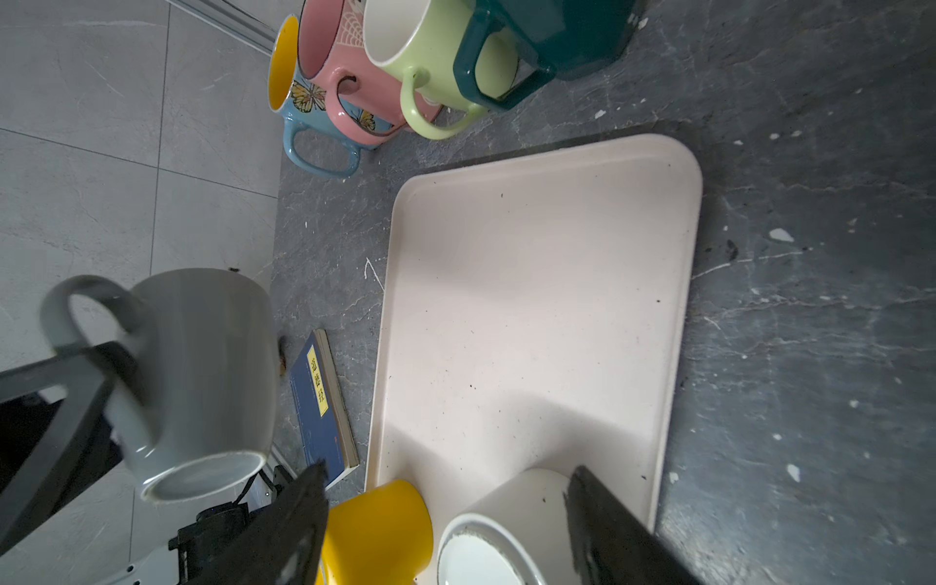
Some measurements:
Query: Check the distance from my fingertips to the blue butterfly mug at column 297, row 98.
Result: 0.349 m
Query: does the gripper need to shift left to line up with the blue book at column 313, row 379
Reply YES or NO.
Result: YES
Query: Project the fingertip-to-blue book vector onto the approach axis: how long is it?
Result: 0.305 m
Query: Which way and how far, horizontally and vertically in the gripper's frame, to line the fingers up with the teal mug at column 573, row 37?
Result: 0.067 m right and 0.126 m up
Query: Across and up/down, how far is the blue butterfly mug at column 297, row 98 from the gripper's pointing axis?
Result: 0.151 m left and 0.103 m up
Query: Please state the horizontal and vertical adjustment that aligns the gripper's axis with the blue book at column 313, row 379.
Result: 0.199 m left and 0.224 m down
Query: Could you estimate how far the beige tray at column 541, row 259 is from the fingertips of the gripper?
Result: 0.180 m
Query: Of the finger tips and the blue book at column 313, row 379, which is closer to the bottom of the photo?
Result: the finger tips
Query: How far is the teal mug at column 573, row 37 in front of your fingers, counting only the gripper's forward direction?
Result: 0.163 m
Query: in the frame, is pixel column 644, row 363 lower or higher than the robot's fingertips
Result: higher
